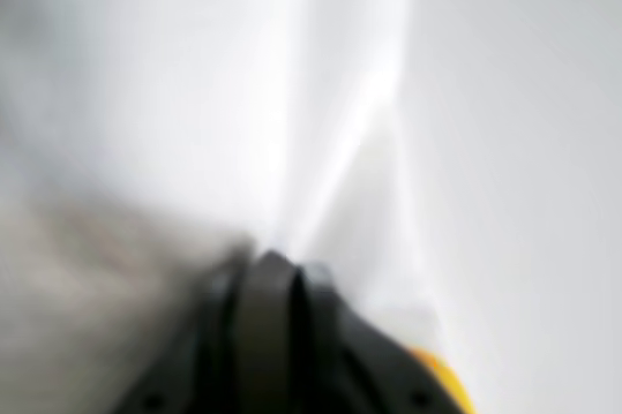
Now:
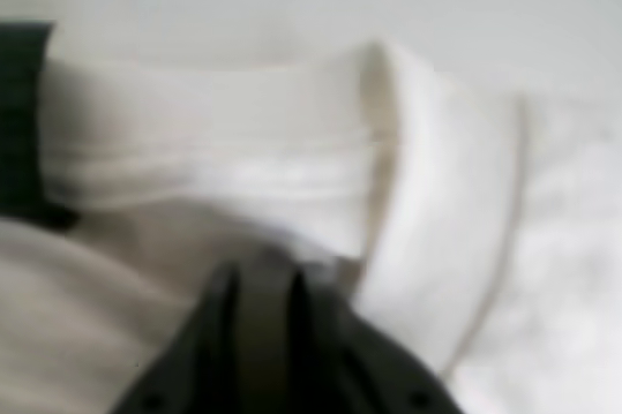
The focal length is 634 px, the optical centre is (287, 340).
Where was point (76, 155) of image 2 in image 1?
out of view
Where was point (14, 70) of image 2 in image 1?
out of view
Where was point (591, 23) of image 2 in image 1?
out of view
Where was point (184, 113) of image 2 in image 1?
out of view
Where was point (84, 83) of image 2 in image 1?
out of view
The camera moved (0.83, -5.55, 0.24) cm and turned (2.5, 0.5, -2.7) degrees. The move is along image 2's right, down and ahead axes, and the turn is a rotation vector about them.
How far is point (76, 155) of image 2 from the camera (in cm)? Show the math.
In image 1: out of view, so can't triangulate
Depth by eye ≈ 12.6 cm
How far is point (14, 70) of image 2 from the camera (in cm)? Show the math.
In image 1: out of view, so can't triangulate
Depth by eye ≈ 12.1 cm
